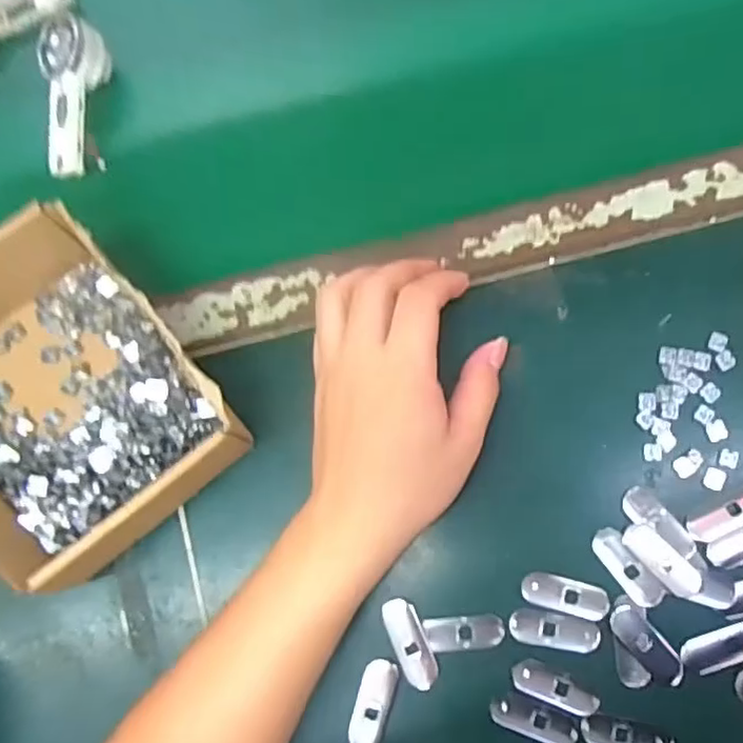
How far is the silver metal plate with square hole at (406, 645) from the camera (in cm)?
37.3
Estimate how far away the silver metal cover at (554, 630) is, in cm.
37.2
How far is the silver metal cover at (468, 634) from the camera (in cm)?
37.4
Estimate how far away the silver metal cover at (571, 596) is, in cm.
37.5
